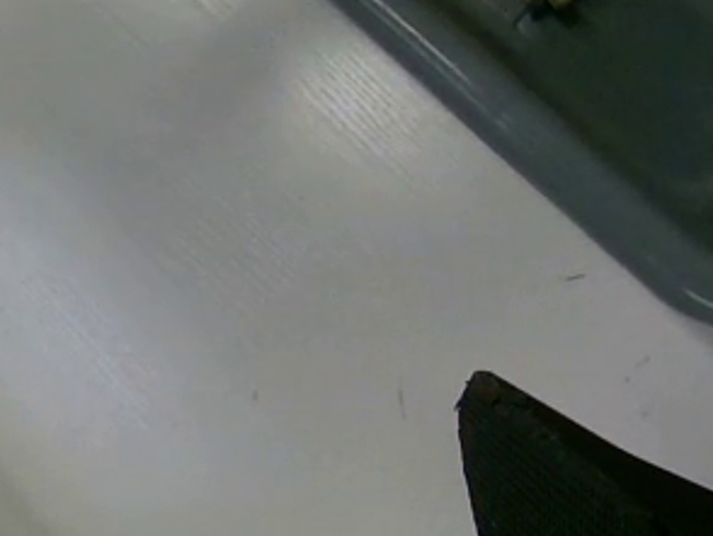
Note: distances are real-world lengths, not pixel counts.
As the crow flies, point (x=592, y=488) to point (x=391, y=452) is 37 cm.
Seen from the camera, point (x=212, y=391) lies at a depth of 48 cm.
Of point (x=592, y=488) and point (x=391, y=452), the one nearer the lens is point (x=592, y=488).
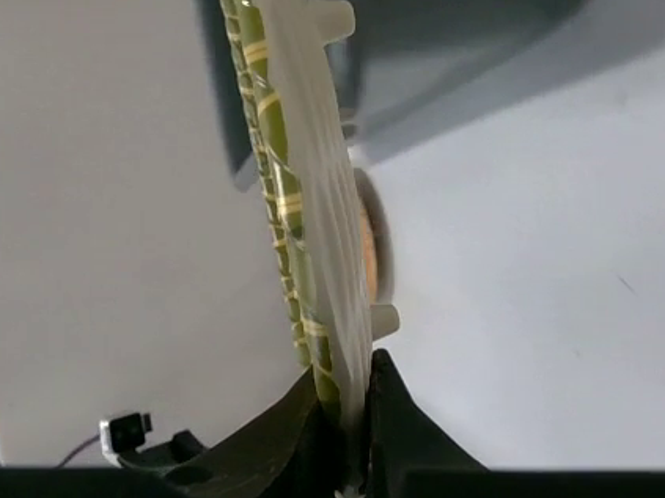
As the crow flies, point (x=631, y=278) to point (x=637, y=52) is 11 cm.
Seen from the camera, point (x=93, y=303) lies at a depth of 101 cm.
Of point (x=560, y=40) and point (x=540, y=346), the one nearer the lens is point (x=560, y=40).
